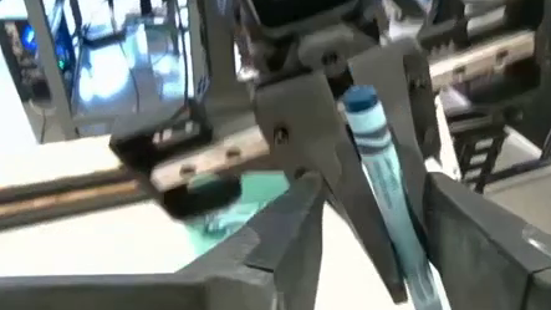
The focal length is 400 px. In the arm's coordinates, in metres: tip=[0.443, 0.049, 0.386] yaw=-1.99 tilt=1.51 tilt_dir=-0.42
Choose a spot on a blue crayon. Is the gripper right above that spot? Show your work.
Blue crayon: pixel (365, 112)
Where the gripper would land: (373, 205)
Gap right in the picture ≈ -0.004 m
Gap up in the picture ≈ 0.000 m
Picture right, in the arm's axes = (cos(yaw), sin(yaw)) = (cos(-1.99), sin(-1.99)) = (-0.407, -0.913)
Picture up, in the arm's axes = (-sin(yaw), cos(yaw)) = (0.913, -0.407)
Move = gap right · picture right + gap up · picture up = -0.004 · (-0.407, -0.913) + 0.000 · (0.913, -0.407) = (0.002, 0.004) m
Target = tip + move = (0.443, 0.049) + (0.002, 0.004) = (0.445, 0.053) m
Distance to move = √(0.002² + 0.004²) = 0.004 m
Lined up (within 0.02 m)? 0.004 < 0.02, so yes
